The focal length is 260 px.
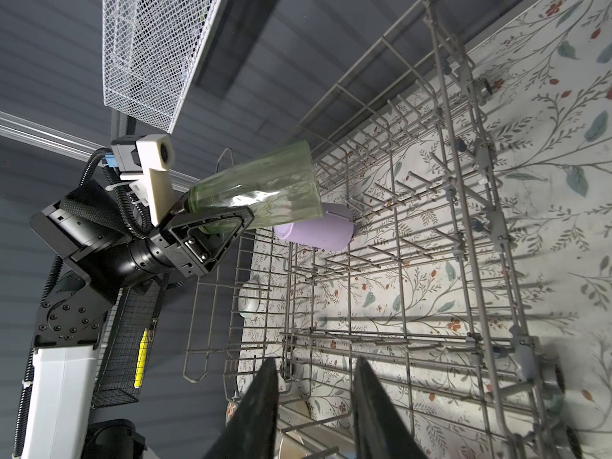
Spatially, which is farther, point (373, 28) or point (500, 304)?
point (373, 28)

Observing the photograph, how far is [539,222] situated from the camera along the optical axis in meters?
0.281

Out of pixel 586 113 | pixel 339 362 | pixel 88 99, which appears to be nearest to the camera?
pixel 586 113

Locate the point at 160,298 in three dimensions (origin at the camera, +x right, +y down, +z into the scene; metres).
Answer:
(-0.382, 0.168, 0.694)

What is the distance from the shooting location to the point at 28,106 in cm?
65.1

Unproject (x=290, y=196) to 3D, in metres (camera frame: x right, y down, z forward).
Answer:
(-0.016, -0.032, 0.261)

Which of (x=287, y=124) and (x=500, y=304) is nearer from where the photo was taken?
(x=500, y=304)

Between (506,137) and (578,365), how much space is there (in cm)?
25.2

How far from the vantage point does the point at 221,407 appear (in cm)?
85.4

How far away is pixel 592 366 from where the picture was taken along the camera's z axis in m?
0.229

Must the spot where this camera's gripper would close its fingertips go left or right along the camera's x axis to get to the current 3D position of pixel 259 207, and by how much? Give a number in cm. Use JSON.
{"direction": "left", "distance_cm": 5.0}

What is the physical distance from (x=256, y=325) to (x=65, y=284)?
554mm

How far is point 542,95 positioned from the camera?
0.994 ft

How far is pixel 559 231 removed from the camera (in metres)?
0.266

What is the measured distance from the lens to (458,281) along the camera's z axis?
342 mm

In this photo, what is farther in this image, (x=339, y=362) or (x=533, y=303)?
(x=339, y=362)

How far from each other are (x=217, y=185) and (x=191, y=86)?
0.404 meters

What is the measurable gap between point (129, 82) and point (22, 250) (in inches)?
22.84

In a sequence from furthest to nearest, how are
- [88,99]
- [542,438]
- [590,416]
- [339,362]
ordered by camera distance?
[88,99]
[339,362]
[590,416]
[542,438]

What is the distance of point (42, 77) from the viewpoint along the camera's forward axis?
1.854ft

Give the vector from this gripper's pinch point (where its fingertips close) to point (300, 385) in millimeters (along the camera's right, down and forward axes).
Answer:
(-14, 266, 469)

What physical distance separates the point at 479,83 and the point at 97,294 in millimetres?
536

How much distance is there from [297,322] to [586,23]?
65.1 centimetres

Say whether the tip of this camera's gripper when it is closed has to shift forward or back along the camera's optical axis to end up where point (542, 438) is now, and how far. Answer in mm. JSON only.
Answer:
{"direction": "forward", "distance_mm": 87}

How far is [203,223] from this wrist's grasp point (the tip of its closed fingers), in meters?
0.211

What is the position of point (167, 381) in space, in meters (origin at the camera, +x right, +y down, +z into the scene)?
(-0.408, 0.420, 0.788)

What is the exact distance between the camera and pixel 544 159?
0.946 feet
